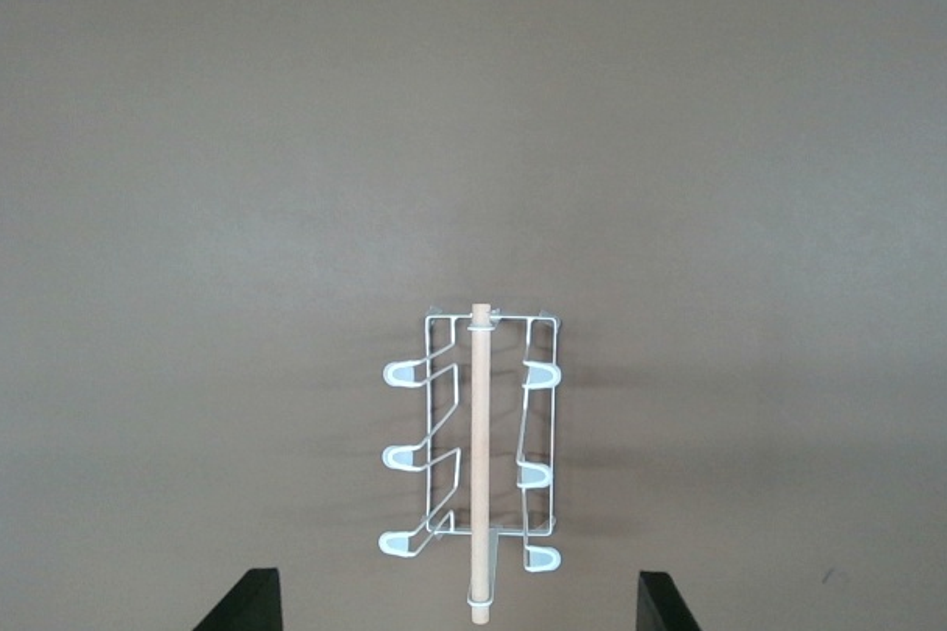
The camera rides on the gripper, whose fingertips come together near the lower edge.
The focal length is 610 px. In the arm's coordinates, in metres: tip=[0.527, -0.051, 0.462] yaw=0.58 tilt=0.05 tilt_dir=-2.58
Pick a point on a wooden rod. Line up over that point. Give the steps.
Wooden rod: at (480, 310)
Where the gripper would land: (509, 399)
Offset right in the image ≈ -0.013 m
Offset up in the image ≈ 0.088 m
Image right, in the arm's axes = (cos(yaw), sin(yaw)) = (cos(0.58), sin(0.58)) = (0.836, 0.548)
Image up, in the arm's axes = (-sin(yaw), cos(yaw)) = (-0.548, 0.836)
Move = offset right * image right + offset up * image up = -0.013 * (0.836, 0.548) + 0.088 * (-0.548, 0.836) = (-0.059, 0.066) m
New position = tip + move = (0.527, -0.051) + (-0.059, 0.066) = (0.468, 0.015) m
Distance to move = sqrt((-0.059)^2 + 0.066^2) = 0.089 m
Already lined up (within 0.02 m)? 0.089 >= 0.02, so no
